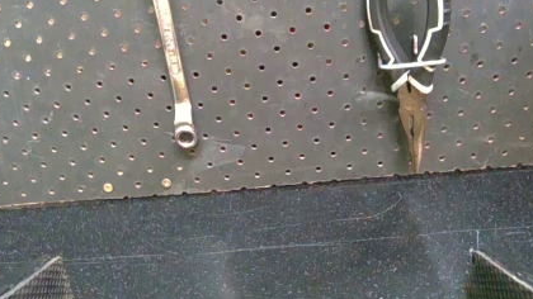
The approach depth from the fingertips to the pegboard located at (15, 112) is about 9 inches.
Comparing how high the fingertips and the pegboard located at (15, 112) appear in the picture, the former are lower.
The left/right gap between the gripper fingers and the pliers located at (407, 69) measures 4 inches to the right.
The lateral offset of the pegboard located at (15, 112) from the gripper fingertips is 8 inches to the left.
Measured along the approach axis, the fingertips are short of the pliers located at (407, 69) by 8 inches.
